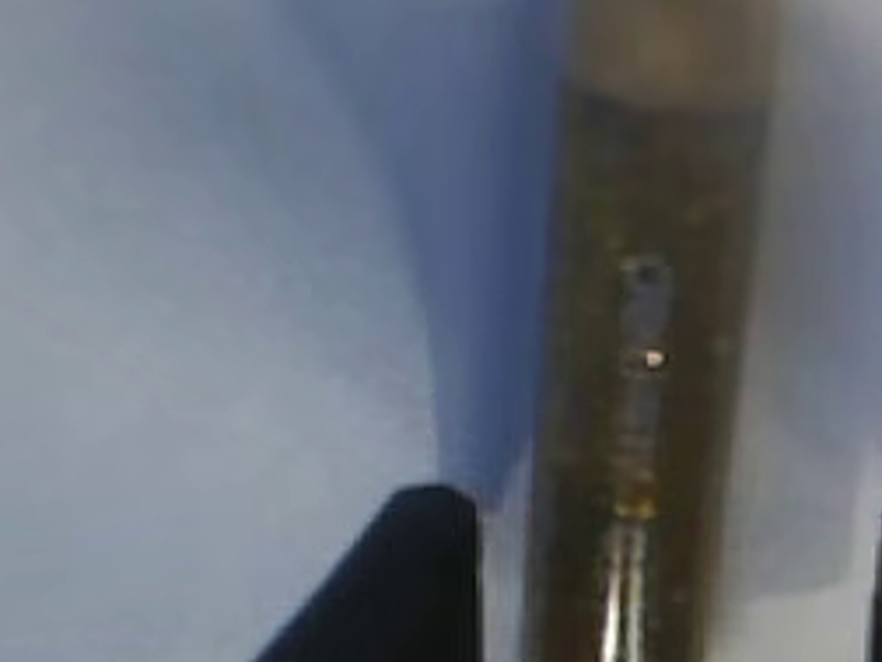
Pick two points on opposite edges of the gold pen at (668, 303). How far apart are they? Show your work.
Real size ≈ 1.3 cm
Opposite edges: (552, 291), (743, 311)
Size in pixels = √((743 - 552)² + (311 - 291)²) = 192 px
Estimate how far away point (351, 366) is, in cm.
12.5
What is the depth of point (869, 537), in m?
0.133
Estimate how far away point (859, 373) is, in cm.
12.7
